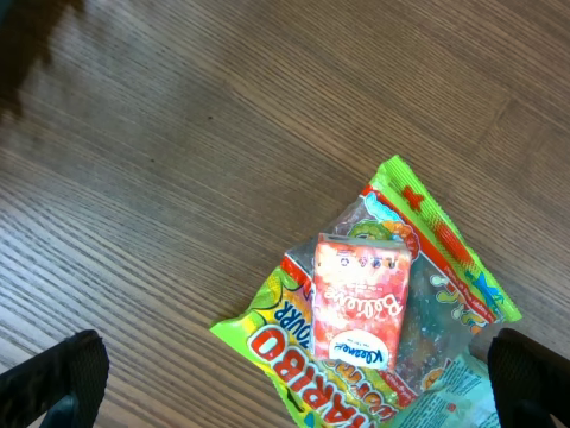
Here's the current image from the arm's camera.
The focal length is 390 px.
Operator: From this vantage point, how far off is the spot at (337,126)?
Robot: approx. 9.8 in
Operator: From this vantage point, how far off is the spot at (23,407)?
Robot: approx. 2.7 in
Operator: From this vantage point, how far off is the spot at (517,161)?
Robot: approx. 10.1 in
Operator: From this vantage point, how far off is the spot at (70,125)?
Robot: approx. 9.7 in
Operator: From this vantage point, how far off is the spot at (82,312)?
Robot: approx. 10.4 in
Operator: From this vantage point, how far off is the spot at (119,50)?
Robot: approx. 9.4 in
